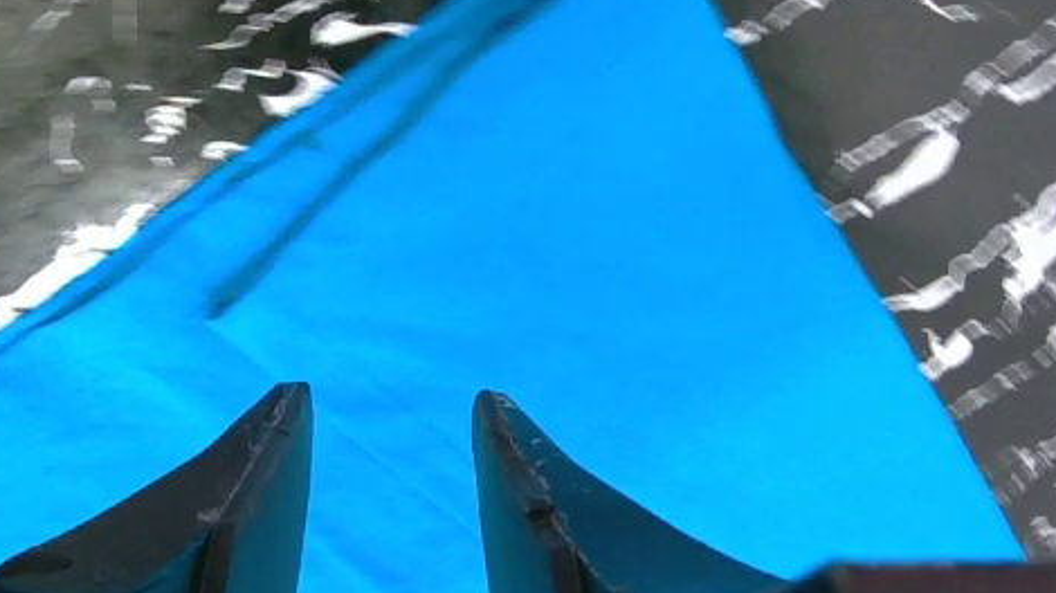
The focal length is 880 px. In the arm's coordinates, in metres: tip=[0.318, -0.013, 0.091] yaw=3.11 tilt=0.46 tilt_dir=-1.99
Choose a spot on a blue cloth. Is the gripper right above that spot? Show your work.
Blue cloth: pixel (547, 203)
Spot straight below the gripper: (337, 242)
Gap right in the image ≈ 0.055 m
Gap up in the image ≈ 0.008 m
Image right, in the arm's axes = (cos(yaw), sin(yaw)) = (cos(3.11), sin(3.11)) = (-1.000, 0.032)
Image up, in the arm's axes = (-sin(yaw), cos(yaw)) = (-0.032, -1.000)
Move = gap right × image right + gap up × image up = 0.055 × (-1.000, 0.032) + 0.008 × (-0.032, -1.000) = (-0.055, -0.006) m
Goal = tip + move = (0.318, -0.013) + (-0.055, -0.006) = (0.263, -0.019) m
Distance to move = √((-0.055)² + (-0.006)²) = 0.055 m
Lined up (within 0.02 m)? 0.055 ≥ 0.02, so no
